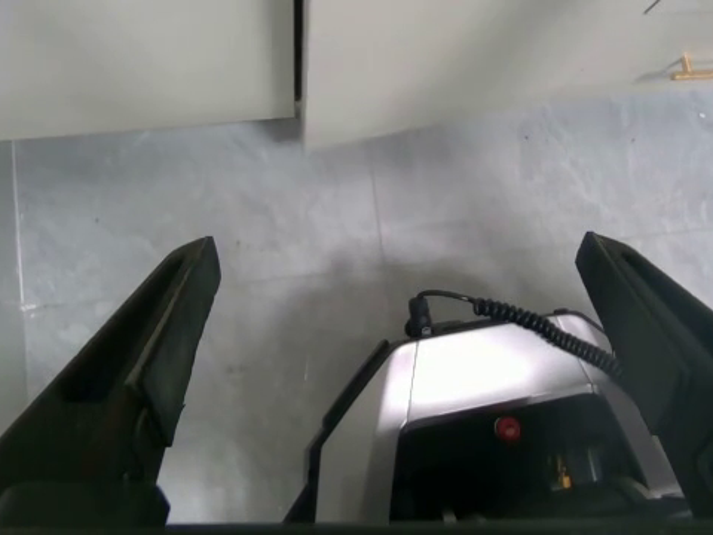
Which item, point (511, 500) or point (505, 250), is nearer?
point (511, 500)

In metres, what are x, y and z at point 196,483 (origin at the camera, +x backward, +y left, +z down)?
(-0.744, 0.248, 0.335)

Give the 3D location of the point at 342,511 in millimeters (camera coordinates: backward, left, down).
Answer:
(-523, 16, 267)

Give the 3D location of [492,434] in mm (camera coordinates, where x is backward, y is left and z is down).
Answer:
(-559, -158, 196)

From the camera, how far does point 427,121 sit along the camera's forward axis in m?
0.82

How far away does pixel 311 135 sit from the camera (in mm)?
791

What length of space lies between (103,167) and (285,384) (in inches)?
18.15

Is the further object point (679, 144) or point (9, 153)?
point (679, 144)

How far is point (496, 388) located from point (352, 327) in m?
0.30

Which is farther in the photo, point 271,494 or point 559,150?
point 559,150

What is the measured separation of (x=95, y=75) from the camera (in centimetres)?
56.4

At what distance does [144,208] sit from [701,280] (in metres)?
1.01

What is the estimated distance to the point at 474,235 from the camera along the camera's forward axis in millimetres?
851

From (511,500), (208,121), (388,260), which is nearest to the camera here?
(511,500)

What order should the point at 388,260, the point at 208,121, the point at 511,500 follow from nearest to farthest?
the point at 511,500 < the point at 208,121 < the point at 388,260

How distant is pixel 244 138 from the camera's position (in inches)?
32.48

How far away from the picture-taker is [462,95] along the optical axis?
2.410 ft

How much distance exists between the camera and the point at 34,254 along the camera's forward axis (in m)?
0.76

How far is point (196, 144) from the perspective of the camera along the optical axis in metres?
0.81

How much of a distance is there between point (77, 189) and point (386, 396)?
23.74 inches

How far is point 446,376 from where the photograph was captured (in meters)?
0.56

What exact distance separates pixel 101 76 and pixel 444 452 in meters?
0.59

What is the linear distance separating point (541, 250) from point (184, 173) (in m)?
0.63
